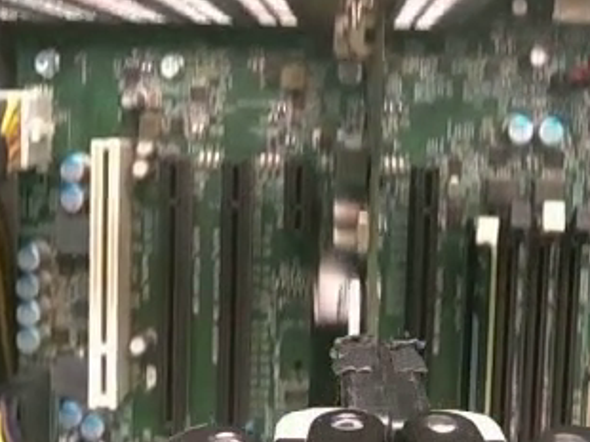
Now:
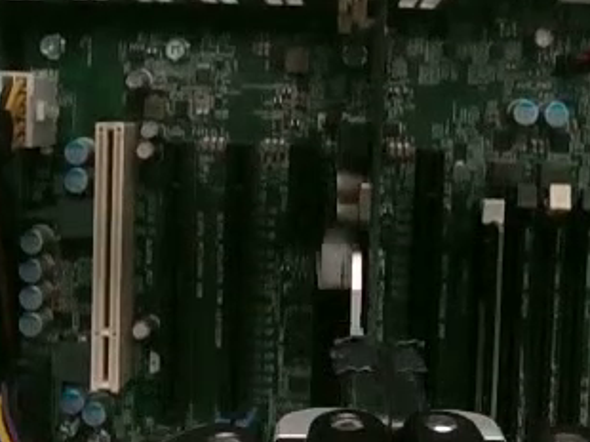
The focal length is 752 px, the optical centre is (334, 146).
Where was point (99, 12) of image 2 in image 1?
[93, 31]
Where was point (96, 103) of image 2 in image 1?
[91, 119]
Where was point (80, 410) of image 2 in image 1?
[79, 424]
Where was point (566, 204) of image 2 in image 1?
[560, 222]
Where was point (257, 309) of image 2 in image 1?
[253, 324]
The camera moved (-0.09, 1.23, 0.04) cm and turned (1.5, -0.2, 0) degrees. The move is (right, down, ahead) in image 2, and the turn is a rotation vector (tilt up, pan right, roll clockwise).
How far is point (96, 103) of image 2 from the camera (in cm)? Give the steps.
In image 1: (91, 119)
Lens distortion: small
Without the rotation = (91, 119) rotated by (-1.5, 0.2, 0) degrees = (94, 139)
Shift in y = 139 - 103 = 36 px
Pixels from centre = 139 - 146 = -7 px
Depth = (focal length * move down - pixels from centre * move ahead) / shift = (752 * 1.23 - (-7) * 0.04) / 36 = (924.96 - (-0.28)) / 36 = 925.24 / 36 = 25.7 cm
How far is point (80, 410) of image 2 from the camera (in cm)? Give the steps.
In image 1: (79, 424)
Lens distortion: small
Without the rotation = (79, 424) rotated by (-1.5, 0.2, 0) degrees = (79, 446)
Shift in y = 446 - 410 = 36 px
Pixels from centre = 446 - 146 = 300 px
Depth = (focal length * move down - pixels from centre * move ahead) / shift = (752 * 1.23 - 300 * 0.04) / 36 = (924.96 - 12) / 36 = 912.96 / 36 = 25.4 cm
